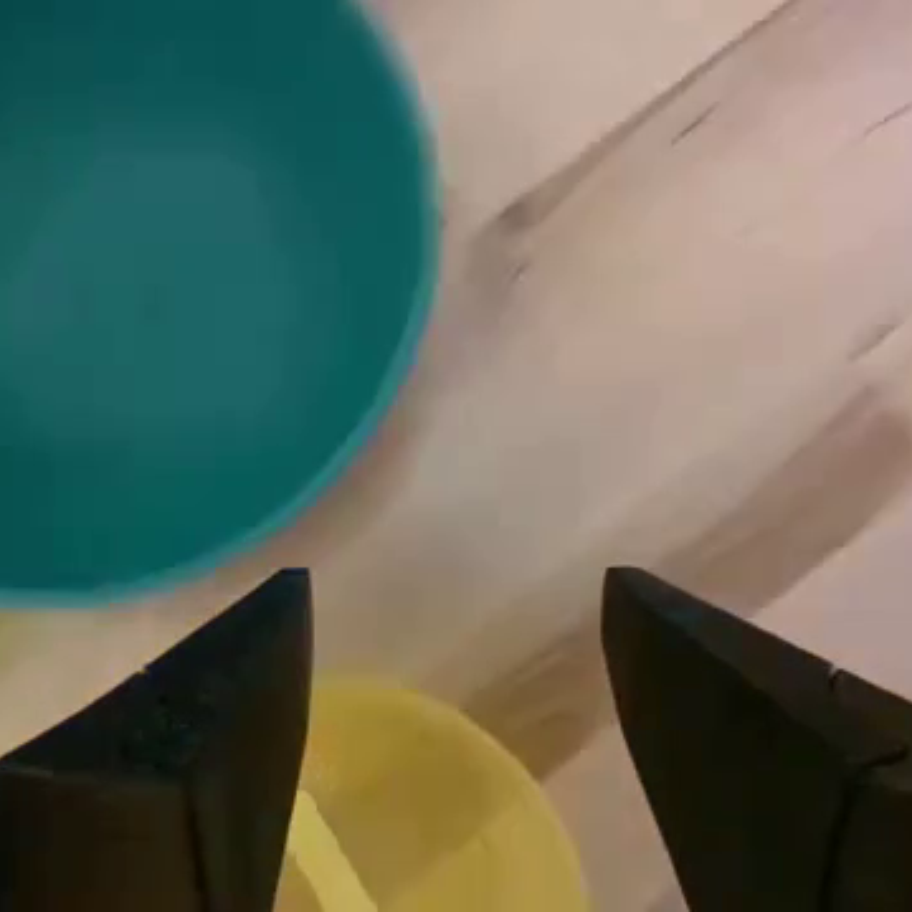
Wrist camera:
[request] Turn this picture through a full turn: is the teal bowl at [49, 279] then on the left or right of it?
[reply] Left.
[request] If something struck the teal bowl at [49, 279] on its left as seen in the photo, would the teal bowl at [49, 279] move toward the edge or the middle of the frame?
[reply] The middle.
